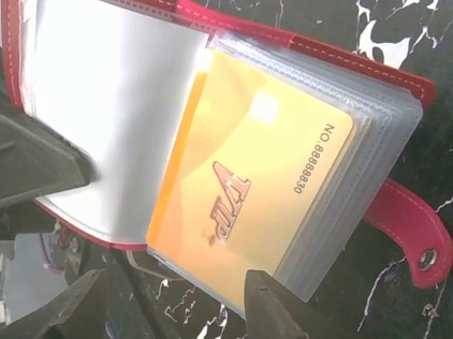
Would a person facing the camera need to reach to their right to get the red cover at (399, 215)?
[A] no [B] yes
[A]
To move the red cover at (399, 215) to the centre of the picture, should it be slid left or right?
[A] left [B] right
[A]
